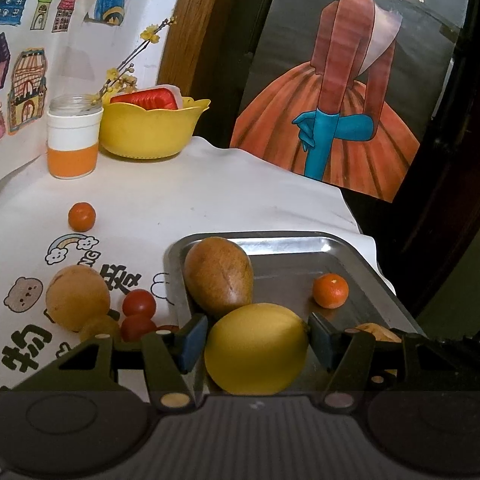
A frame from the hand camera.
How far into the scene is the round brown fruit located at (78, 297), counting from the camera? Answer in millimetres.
149 millimetres
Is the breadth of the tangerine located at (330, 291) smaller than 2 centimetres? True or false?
false
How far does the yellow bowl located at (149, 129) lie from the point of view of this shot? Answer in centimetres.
35.7 centimetres
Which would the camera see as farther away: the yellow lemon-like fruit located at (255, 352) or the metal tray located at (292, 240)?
the metal tray
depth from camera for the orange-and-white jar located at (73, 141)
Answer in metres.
0.285 metres
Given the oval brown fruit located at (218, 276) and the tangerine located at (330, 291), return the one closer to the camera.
the oval brown fruit
